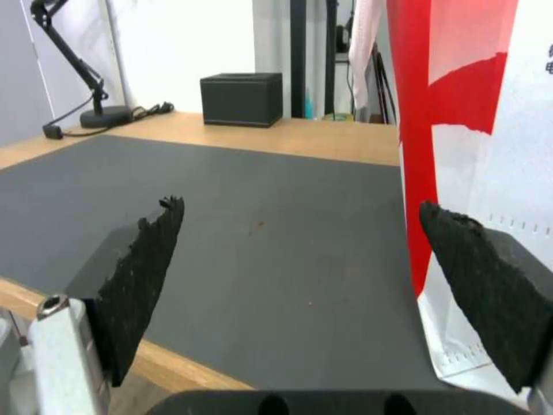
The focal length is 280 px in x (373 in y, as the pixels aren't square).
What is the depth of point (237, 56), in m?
0.851
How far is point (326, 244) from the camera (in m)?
0.346
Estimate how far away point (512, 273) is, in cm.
8.1
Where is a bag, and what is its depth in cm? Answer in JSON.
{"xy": [490, 143], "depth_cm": 16.5}
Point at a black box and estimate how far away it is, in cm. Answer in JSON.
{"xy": [242, 98], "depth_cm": 75.0}
